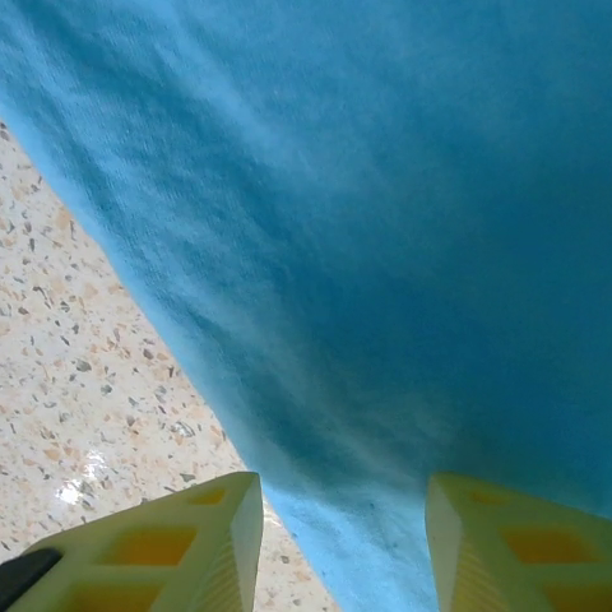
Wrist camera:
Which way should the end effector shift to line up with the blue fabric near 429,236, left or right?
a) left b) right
b)
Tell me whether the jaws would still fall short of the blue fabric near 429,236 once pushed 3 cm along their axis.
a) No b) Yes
a)
